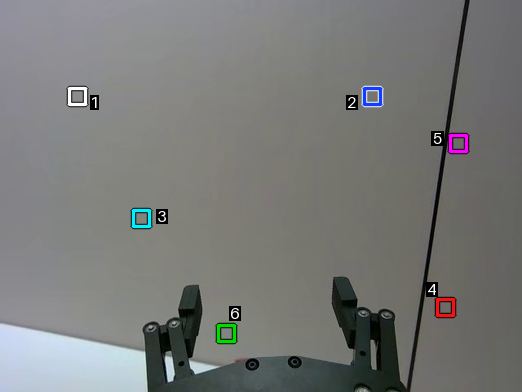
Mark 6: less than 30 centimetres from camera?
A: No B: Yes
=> A
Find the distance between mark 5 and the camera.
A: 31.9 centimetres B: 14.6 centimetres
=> A
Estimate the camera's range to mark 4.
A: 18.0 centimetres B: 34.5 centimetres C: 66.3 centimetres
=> B
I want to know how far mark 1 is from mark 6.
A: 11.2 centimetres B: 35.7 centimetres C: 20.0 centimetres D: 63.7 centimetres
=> B
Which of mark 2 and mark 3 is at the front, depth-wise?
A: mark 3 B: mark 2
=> B
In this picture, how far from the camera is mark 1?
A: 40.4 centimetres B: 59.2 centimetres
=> A
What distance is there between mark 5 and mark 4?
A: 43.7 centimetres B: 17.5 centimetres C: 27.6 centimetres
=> B
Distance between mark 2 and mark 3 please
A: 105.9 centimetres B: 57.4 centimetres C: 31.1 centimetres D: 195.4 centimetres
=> C
